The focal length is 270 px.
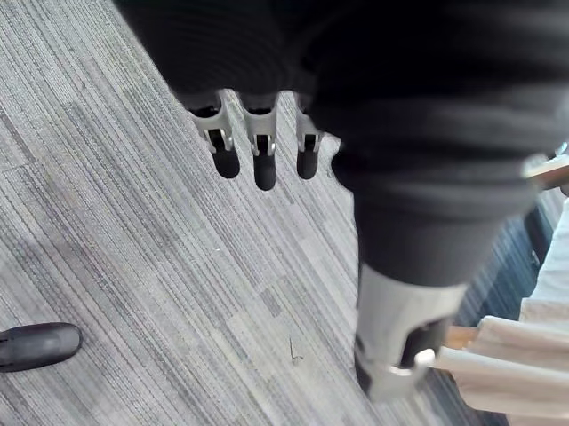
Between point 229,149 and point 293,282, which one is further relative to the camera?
point 293,282

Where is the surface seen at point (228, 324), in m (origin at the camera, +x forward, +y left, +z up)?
(0.602, 0.143, -0.231)

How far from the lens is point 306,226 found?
76.7 centimetres

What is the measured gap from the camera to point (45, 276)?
0.456 m

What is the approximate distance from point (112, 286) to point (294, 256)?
410mm

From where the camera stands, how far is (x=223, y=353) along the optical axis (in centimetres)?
58.4

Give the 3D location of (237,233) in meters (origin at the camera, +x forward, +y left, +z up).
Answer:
(0.654, 0.134, -0.031)

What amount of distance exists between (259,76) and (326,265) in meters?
0.733

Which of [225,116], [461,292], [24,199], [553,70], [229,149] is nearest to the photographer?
[553,70]

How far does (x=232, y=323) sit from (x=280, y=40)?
62.2 centimetres

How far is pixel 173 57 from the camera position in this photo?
72 millimetres

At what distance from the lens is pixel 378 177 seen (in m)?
0.058

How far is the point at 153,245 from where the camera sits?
553 mm

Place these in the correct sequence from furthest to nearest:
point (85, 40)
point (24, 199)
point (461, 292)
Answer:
1. point (85, 40)
2. point (24, 199)
3. point (461, 292)

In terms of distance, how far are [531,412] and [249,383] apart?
64.4 centimetres

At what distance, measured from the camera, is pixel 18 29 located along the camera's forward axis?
49.6cm

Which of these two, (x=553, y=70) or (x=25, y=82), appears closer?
(x=553, y=70)

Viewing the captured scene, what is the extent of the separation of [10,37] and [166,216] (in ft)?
1.429

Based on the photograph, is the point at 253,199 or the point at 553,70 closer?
the point at 553,70

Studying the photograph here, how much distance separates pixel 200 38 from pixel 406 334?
95mm

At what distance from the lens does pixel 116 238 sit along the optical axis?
0.520m

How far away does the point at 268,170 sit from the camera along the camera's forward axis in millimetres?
181

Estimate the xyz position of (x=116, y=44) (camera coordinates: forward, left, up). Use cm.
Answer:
(59.0, 38.8, 39.0)
